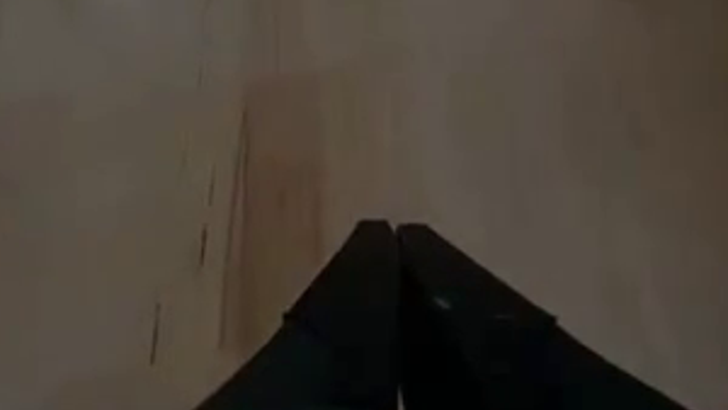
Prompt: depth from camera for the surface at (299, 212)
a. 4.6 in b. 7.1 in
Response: b

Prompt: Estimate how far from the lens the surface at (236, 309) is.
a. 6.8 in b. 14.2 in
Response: a

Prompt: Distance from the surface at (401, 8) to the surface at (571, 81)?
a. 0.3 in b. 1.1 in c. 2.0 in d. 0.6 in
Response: c

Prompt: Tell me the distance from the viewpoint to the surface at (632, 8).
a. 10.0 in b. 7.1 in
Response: b

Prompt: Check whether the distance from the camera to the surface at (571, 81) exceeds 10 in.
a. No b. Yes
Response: a

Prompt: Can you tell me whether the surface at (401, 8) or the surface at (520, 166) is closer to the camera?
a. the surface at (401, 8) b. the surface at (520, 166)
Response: b

